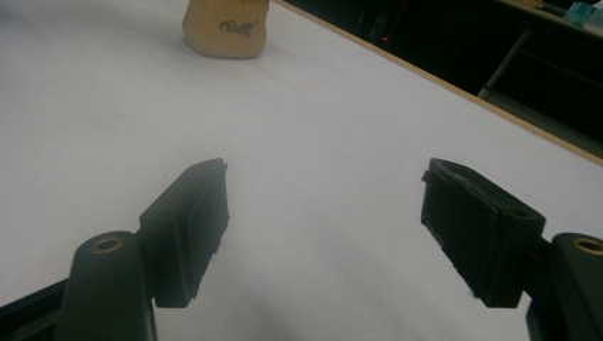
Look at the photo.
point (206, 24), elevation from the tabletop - 3 cm.
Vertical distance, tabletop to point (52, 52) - 0 cm.
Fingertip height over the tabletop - 6 cm.
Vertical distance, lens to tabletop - 13 cm.
